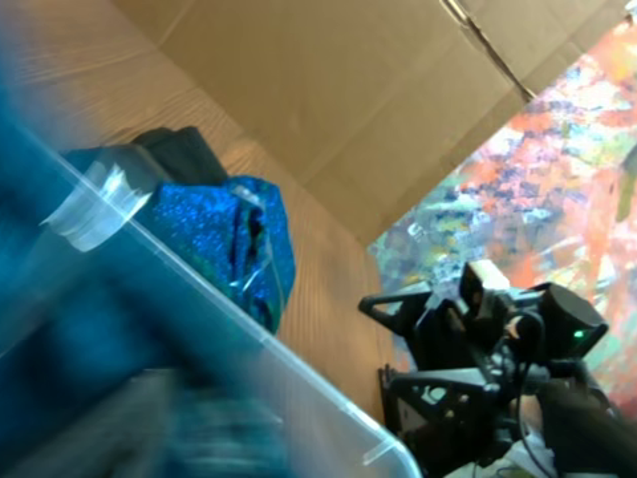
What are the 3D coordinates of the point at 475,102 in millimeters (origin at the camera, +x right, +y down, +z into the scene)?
(322, -278, 854)

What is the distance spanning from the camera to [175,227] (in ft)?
1.252

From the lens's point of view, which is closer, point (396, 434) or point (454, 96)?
point (396, 434)

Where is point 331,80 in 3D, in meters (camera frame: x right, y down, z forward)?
(0.027, -0.313, 0.851)

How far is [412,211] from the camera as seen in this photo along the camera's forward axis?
98.3cm

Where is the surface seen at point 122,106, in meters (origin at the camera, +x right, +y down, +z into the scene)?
(-0.260, -0.177, 0.599)

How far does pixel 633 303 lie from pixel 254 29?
1.147 meters

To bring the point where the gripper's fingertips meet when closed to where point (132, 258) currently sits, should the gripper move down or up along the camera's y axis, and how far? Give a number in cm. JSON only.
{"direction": "up", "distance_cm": 2.3}

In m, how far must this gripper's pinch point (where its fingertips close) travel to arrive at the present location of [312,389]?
0.193

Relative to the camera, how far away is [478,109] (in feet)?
2.820

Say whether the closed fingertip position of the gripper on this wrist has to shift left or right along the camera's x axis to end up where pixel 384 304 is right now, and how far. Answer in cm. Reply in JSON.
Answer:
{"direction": "right", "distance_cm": 6.0}

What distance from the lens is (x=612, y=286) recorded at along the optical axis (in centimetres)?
105.4

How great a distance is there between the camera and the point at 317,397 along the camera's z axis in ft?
0.917

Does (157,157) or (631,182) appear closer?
(157,157)

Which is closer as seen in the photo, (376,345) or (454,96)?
(376,345)

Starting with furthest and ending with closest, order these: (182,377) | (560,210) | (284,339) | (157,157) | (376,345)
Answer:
(560,210) > (376,345) > (284,339) > (157,157) > (182,377)

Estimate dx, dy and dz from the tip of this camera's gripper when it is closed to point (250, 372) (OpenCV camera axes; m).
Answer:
(-0.049, 0.048, 0.174)

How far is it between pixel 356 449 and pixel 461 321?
0.569ft

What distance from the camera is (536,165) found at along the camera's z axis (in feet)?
3.008

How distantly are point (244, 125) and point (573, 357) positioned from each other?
0.729m

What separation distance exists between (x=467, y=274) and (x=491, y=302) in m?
0.035

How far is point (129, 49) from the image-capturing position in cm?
73.4

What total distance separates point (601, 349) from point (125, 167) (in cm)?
128.3

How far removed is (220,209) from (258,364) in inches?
7.75

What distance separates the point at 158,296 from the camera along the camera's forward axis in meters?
0.255

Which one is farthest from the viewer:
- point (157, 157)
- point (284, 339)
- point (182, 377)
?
point (284, 339)

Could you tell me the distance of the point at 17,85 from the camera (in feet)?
1.525
